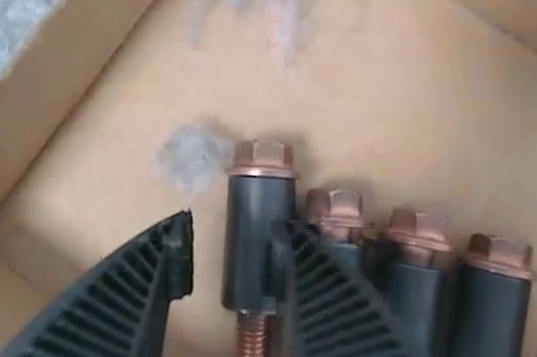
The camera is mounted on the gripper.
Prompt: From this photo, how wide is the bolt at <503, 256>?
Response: approx. 1.0 cm

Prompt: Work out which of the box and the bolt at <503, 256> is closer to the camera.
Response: the bolt

